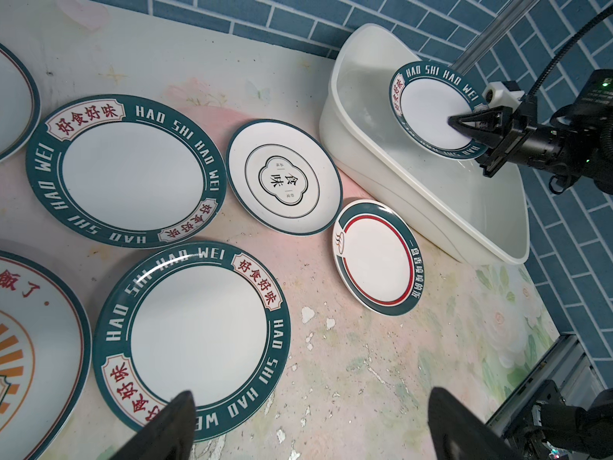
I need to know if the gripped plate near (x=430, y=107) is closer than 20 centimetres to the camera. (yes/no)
no
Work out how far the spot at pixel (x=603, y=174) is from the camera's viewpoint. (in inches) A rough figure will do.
13 inches
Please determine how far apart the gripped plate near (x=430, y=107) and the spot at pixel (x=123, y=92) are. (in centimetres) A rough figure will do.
42 centimetres
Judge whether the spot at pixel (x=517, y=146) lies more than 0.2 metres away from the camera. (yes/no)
yes
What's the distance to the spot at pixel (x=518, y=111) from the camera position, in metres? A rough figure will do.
0.36 metres
